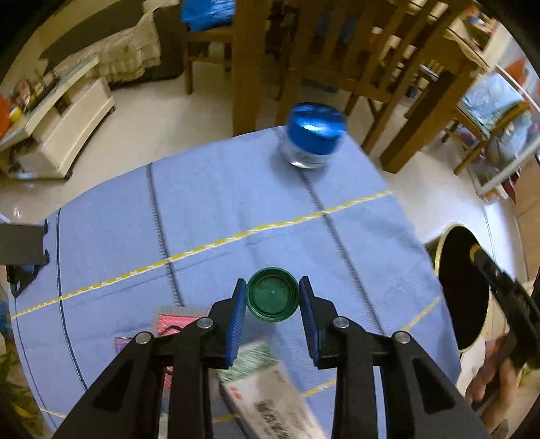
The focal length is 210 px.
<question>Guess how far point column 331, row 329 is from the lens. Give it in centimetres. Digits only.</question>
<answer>8.0</answer>
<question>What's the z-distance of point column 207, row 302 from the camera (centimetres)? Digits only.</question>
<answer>16.6</answer>
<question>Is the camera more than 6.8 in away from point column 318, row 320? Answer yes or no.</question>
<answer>No.</answer>
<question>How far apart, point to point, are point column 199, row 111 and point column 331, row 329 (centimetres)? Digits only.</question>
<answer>110.8</answer>
